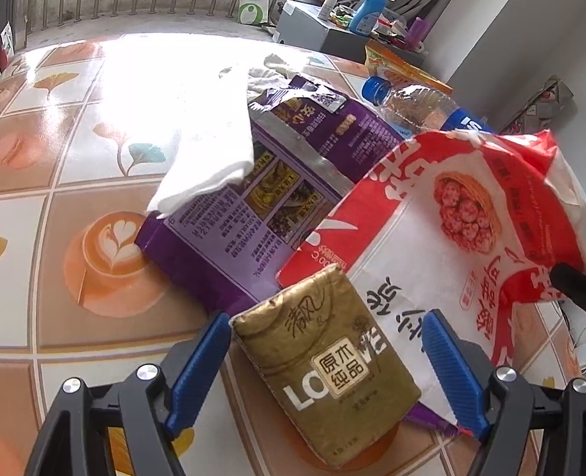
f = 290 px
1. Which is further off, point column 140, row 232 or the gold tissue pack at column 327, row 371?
Point column 140, row 232
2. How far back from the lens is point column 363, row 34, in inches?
About 32.1 in
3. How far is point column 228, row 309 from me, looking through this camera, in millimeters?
About 128 mm
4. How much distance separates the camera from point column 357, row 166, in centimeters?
About 16.1 cm
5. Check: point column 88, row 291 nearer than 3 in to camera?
No
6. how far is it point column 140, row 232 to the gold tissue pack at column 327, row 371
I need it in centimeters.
About 11.2 cm
